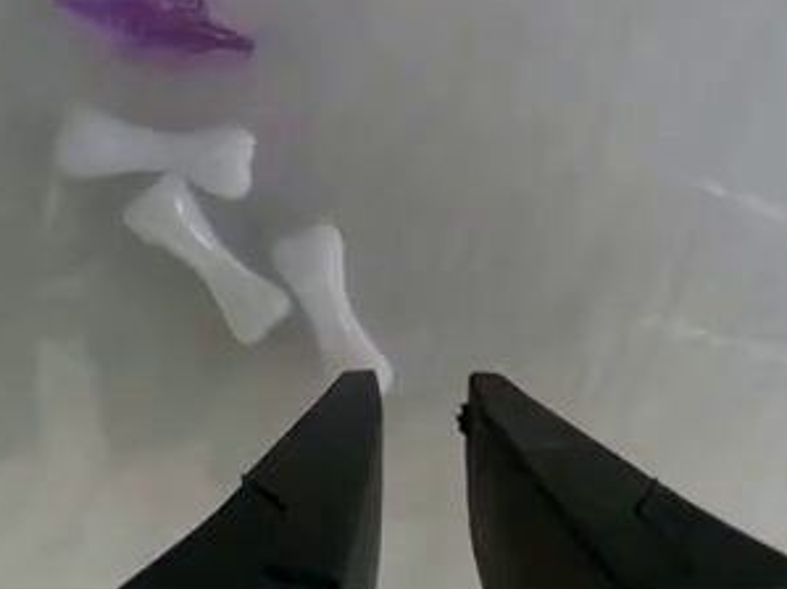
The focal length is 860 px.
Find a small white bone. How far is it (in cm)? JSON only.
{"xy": [167, 224], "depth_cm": 11.3}
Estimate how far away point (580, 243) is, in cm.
12.5
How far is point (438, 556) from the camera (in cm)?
13.1
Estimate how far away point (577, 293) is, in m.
0.13
